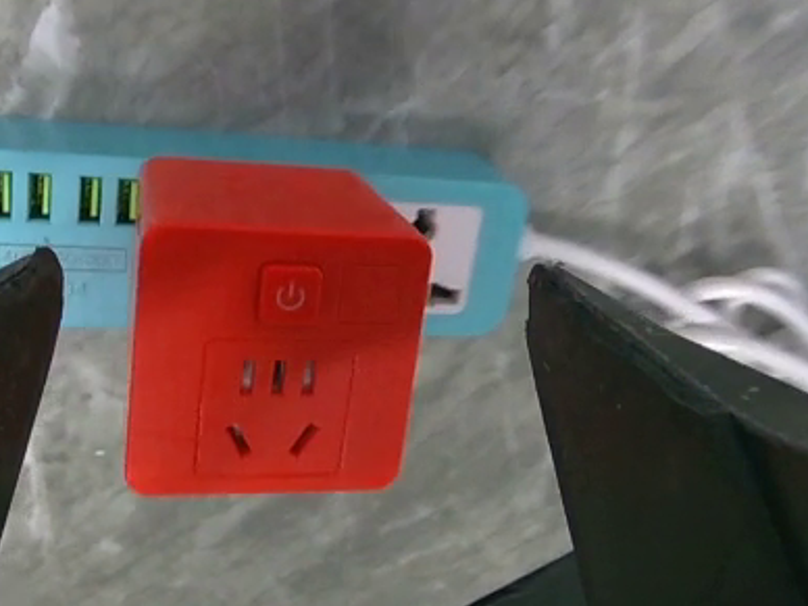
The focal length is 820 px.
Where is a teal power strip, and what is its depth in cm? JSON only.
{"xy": [28, 182], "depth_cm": 20.3}
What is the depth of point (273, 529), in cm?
29.0
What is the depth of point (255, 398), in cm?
16.5
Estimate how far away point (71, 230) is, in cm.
20.9
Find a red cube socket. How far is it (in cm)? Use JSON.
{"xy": [282, 280], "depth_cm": 15.8}
